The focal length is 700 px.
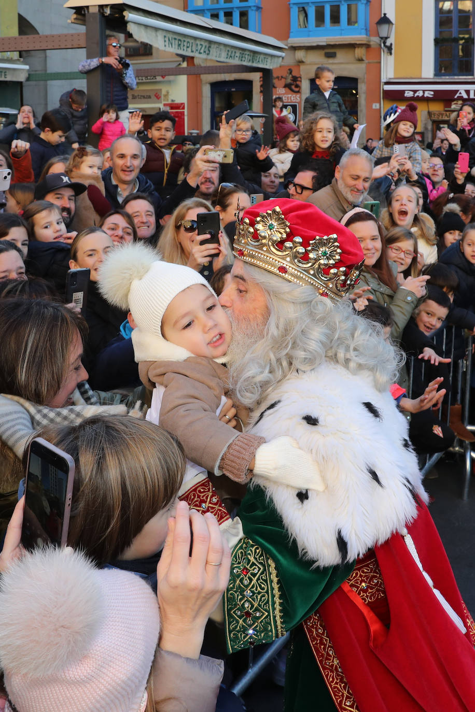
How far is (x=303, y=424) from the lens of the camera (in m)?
1.91

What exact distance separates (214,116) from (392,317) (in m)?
26.0

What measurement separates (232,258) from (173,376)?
2250 millimetres

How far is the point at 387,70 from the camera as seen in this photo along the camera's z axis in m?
27.1

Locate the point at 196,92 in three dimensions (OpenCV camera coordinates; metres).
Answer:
(-1.68, -10.74, 28.55)

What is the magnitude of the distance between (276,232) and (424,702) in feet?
4.61

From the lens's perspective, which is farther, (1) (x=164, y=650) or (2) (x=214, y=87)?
(2) (x=214, y=87)

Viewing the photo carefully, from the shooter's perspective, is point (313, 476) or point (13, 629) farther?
point (313, 476)

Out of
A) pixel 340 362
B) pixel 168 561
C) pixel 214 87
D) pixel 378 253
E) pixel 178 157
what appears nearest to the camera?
pixel 168 561

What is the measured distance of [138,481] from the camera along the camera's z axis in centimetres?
154

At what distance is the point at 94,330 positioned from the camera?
3.98 meters

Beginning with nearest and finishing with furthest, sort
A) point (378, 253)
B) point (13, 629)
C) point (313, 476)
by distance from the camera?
point (13, 629)
point (313, 476)
point (378, 253)

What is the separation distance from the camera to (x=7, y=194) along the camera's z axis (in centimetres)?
583

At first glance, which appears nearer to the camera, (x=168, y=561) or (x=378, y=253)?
(x=168, y=561)

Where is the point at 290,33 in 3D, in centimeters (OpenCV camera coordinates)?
(209, -1278, 2780)

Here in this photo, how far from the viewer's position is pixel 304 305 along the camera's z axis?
2197 mm

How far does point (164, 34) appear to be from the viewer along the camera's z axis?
25.5ft

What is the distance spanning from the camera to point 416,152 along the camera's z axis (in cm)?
946

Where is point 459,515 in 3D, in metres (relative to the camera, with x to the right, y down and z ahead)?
(1.58, 1.13, 4.99)

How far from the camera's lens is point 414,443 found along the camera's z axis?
478 centimetres

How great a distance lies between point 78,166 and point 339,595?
532 centimetres

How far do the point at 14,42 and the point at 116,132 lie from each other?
2.11 meters

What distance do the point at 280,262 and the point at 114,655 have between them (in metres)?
1.34
